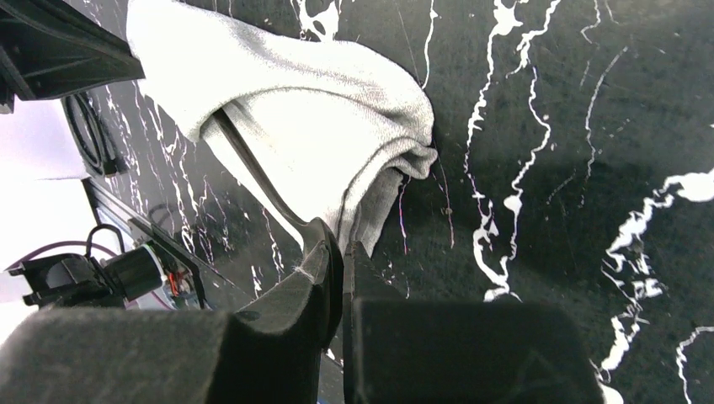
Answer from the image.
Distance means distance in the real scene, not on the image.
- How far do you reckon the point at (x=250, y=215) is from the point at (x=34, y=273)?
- 288 millimetres
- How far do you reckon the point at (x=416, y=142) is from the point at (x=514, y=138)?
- 38 millimetres
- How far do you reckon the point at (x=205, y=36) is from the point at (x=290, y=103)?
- 73 millimetres
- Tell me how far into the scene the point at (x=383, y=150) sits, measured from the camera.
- 151 millimetres
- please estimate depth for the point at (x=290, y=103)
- 170 millimetres
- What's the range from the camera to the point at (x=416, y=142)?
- 154 millimetres
